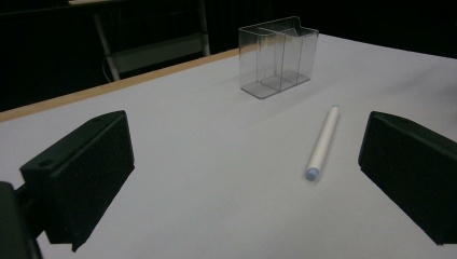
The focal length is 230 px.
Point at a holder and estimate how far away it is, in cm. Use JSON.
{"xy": [277, 57], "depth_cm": 36.8}
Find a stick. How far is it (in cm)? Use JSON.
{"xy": [323, 142], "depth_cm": 27.0}
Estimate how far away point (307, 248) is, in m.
0.184
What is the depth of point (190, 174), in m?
0.260
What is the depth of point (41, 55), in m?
1.528
